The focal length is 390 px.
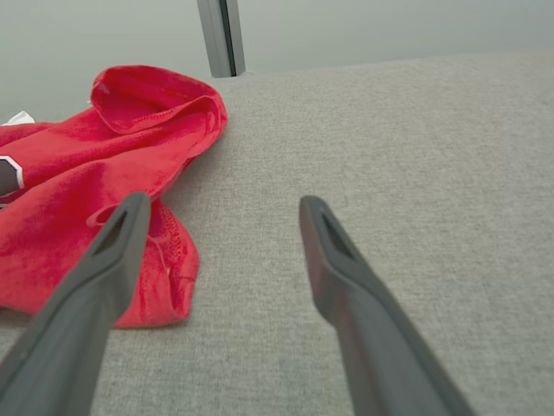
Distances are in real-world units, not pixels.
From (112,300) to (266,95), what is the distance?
285 millimetres

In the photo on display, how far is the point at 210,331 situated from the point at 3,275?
0.092 metres

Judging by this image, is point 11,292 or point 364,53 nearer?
point 11,292

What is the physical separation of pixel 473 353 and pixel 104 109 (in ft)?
0.799

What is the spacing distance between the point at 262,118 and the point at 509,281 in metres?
0.191

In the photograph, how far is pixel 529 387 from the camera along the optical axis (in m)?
0.148

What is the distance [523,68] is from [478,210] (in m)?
0.210

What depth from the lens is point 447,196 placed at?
0.713ft

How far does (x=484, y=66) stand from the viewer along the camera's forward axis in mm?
351

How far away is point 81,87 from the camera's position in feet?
2.253

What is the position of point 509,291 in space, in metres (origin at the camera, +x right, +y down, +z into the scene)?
(0.097, 0.035, 0.175)

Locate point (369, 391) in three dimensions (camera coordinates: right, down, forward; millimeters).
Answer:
(15, 31, 69)

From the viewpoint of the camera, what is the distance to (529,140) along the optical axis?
0.252 metres

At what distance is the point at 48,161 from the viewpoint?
220 millimetres

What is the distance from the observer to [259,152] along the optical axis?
0.850 feet

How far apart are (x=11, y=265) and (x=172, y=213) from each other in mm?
77

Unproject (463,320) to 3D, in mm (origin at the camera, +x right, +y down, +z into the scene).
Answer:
(75, 45, 166)

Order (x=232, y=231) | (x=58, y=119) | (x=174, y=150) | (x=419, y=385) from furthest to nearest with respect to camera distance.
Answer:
(x=58, y=119), (x=174, y=150), (x=232, y=231), (x=419, y=385)

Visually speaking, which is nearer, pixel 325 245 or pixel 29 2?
pixel 325 245

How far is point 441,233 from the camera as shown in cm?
19.8

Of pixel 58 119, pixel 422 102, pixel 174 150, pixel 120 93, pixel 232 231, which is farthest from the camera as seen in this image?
pixel 58 119

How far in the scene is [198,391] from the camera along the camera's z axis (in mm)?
150

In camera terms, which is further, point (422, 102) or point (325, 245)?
point (422, 102)
